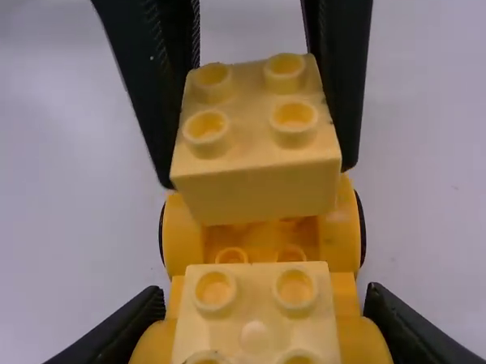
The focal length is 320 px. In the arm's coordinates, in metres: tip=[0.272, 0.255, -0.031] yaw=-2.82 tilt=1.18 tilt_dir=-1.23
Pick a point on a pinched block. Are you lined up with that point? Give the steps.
Pinched block: at (256, 319)
Where the gripper would land if it went straight down: (263, 302)
Error right in the picture ≈ 0.000 m
Error up in the picture ≈ -0.015 m
Picture right, in the arm's axes = (cos(yaw), sin(yaw)) = (cos(-2.82), sin(-2.82)) = (-0.949, -0.316)
Picture up, in the arm's axes = (-sin(yaw), cos(yaw)) = (0.316, -0.949)
Move = error right × picture right + error up × picture up = 0.000 × (-0.949, -0.316) + (-0.015) × (0.316, -0.949) = (-0.005, 0.014) m
Goal = tip + move = (0.272, 0.255) + (-0.005, 0.014) = (0.267, 0.269) m
Length of the move = √((-0.005)² + 0.014²) = 0.015 m
Lined up (within 0.02 m)? 0.015 < 0.02, so yes
